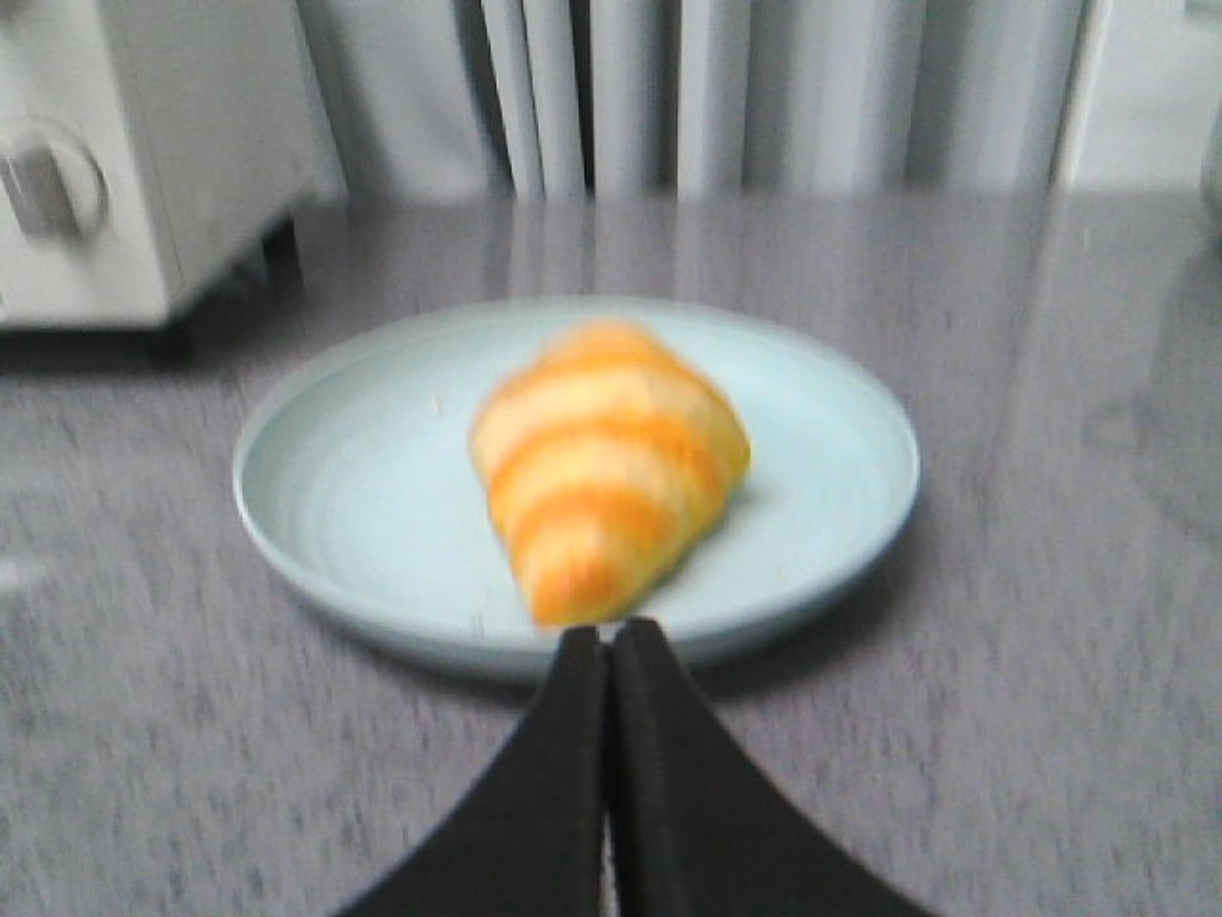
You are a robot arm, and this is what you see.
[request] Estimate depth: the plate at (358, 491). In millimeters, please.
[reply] 301 millimeters
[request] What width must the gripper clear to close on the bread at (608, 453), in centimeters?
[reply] 7.7 centimeters
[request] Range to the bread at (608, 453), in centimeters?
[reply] 25.3 centimeters
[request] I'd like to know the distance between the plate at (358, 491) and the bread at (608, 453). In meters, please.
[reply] 0.095 meters
